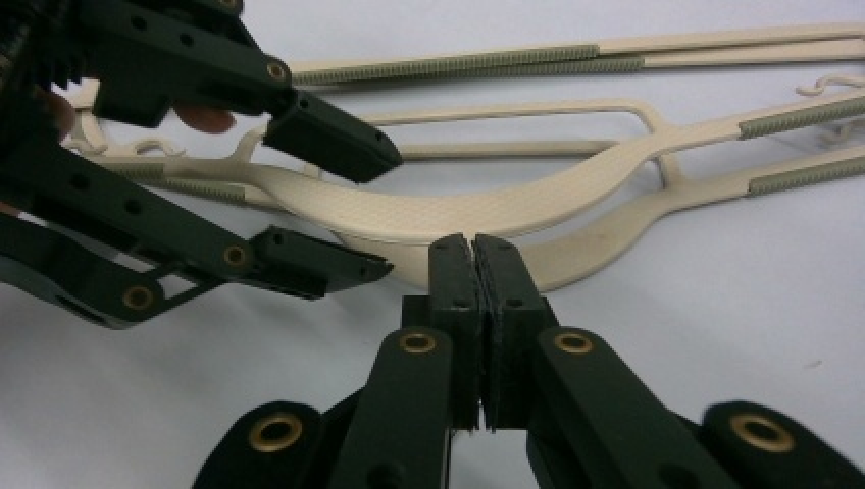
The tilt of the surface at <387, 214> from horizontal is 17°.
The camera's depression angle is 60°.
